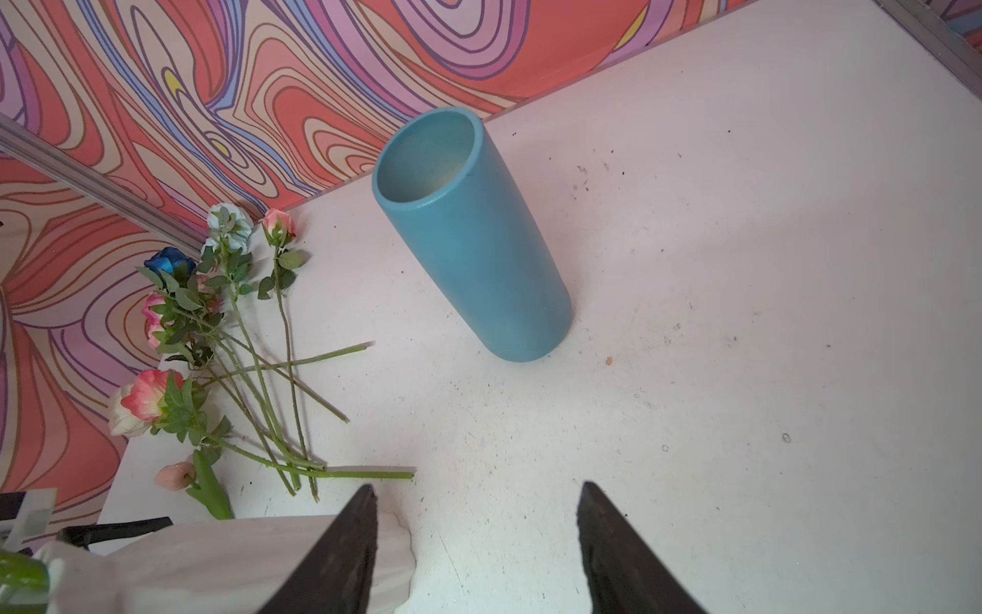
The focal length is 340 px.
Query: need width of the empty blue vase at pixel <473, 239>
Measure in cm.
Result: That'd be about 7.8 cm.
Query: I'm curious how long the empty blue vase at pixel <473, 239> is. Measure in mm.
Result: Roughly 219 mm at its longest.
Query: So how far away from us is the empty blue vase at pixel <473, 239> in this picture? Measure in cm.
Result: Roughly 20.1 cm.
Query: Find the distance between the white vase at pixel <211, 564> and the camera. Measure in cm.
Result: The white vase at pixel <211, 564> sits about 18.4 cm away.
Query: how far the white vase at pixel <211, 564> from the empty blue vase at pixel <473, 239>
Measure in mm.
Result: 217 mm or so.
